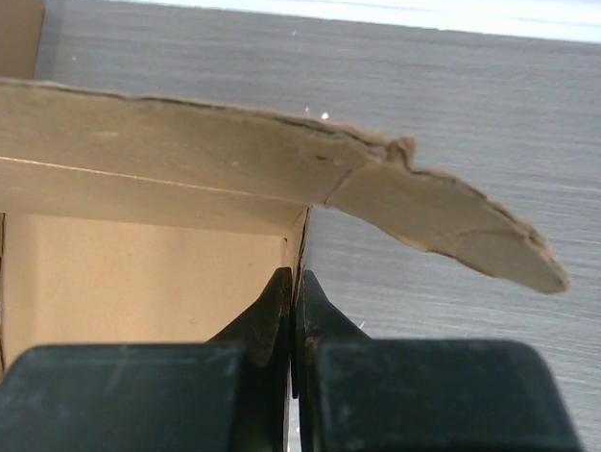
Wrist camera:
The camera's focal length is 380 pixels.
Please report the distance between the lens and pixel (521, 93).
approx. 14.6 in
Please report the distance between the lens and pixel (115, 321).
approx. 12.6 in
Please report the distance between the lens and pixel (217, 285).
approx. 12.5 in
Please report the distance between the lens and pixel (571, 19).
approx. 14.7 in
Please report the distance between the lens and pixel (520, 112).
approx. 14.5 in
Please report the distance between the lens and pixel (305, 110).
approx. 15.1 in
